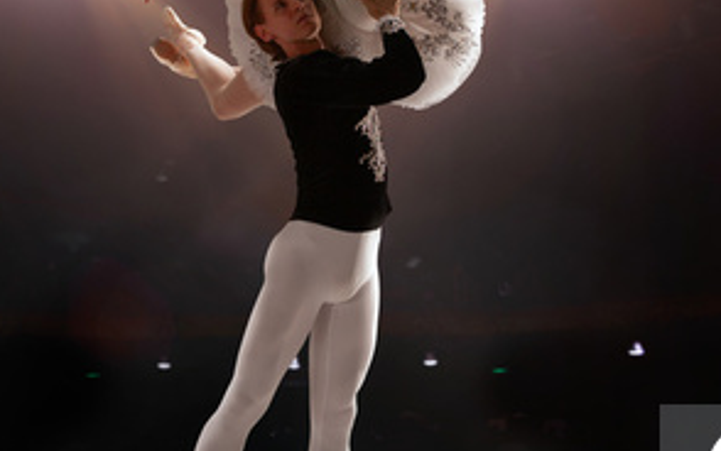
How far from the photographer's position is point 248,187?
11733mm

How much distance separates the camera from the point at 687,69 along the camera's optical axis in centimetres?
1116

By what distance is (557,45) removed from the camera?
11.6 meters

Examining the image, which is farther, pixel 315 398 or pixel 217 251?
pixel 217 251

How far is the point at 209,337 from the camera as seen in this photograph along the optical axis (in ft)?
36.1

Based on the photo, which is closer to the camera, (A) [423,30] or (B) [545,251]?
(A) [423,30]

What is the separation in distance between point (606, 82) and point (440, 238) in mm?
2799

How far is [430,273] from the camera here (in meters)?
11.5

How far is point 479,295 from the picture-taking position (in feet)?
37.5

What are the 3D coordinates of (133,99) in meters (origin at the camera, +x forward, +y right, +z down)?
(11.75, -2.99, -1.66)

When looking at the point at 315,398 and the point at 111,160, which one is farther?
the point at 111,160

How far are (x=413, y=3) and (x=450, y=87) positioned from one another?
255 millimetres

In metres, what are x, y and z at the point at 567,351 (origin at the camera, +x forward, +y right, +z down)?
(11.10, 2.37, 1.44)

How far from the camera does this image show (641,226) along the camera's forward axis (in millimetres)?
11214

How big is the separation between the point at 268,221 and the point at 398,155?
74.2 inches

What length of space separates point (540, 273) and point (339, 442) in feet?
29.5

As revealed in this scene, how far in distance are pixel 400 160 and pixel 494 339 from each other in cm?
251

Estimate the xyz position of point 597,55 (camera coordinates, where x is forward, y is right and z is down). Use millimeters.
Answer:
(11450, 2873, -2111)

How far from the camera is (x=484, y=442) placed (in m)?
11.0

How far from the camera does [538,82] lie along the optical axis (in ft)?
38.6

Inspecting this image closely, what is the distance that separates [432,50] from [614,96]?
9446 mm
